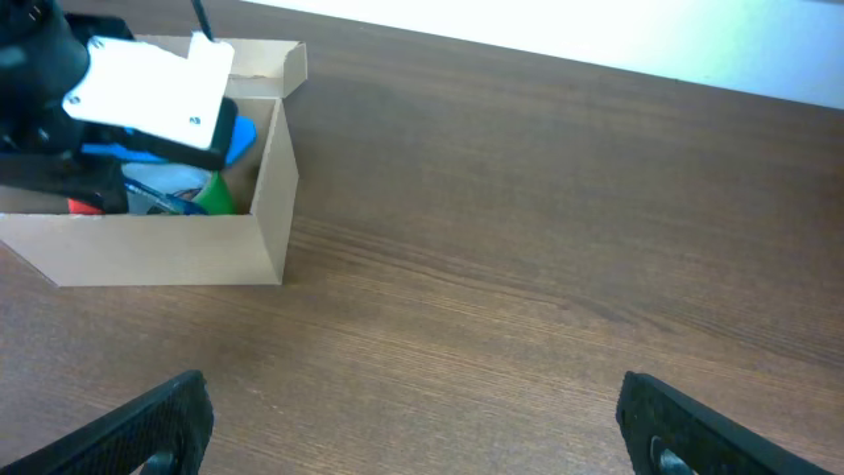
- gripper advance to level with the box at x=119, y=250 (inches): 8.5
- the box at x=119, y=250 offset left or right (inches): 9.0 to the left
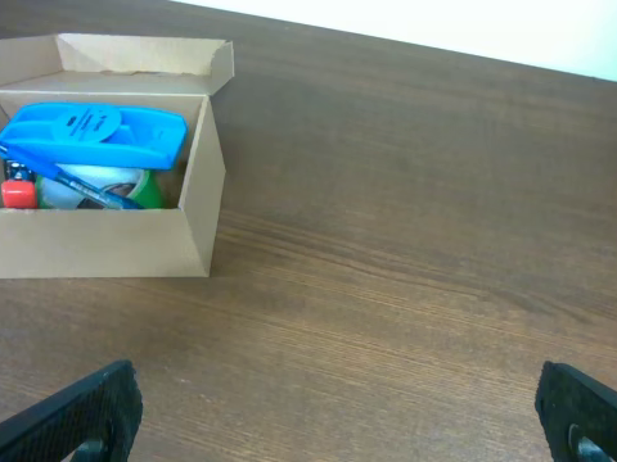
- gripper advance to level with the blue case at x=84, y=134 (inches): 10.4
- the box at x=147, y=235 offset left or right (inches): 6.0 to the left
